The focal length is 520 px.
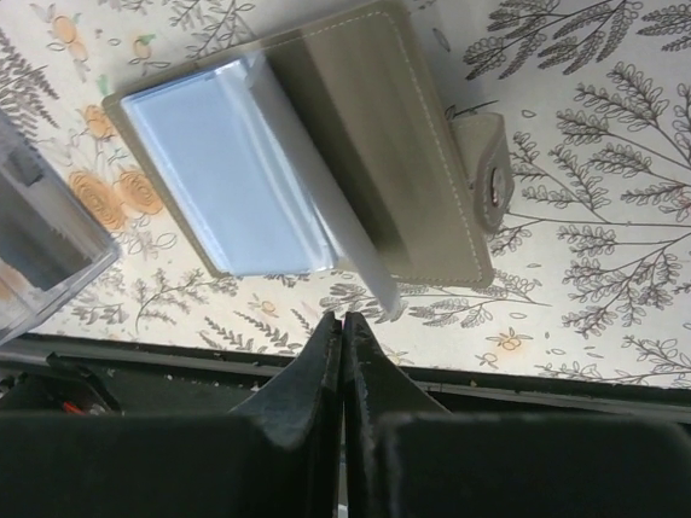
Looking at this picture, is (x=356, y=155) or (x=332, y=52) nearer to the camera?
(x=332, y=52)

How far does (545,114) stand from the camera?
16.3 cm

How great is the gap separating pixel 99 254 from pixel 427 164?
0.767ft

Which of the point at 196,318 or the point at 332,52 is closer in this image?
the point at 332,52

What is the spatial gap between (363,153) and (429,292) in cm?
8.0

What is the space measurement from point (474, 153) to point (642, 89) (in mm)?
50

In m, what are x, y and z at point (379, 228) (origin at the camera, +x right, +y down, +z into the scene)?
(0.013, -0.011, 0.195)

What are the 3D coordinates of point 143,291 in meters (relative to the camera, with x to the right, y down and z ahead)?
(-0.130, 0.021, 0.335)

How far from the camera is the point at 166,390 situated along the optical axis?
40.8 cm

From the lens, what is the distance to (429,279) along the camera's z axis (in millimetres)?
198

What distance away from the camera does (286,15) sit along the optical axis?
0.593 ft

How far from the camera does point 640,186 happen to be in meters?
0.164

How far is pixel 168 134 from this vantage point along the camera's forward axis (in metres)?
0.223

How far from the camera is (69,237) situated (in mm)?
322

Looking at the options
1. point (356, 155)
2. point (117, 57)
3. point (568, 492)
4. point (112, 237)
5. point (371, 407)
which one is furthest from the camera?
point (112, 237)

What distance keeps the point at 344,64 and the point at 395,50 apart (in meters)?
0.019

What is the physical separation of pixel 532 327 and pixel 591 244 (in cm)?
4.8

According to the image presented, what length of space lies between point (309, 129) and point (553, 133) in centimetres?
8.1

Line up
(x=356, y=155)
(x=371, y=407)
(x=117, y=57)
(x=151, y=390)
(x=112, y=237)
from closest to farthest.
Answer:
(x=371, y=407), (x=356, y=155), (x=117, y=57), (x=112, y=237), (x=151, y=390)

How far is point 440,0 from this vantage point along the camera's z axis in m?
0.157

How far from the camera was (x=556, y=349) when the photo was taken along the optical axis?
8.60 inches

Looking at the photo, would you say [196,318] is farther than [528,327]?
Yes

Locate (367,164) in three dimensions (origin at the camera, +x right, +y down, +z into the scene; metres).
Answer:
(0.008, -0.032, 0.178)
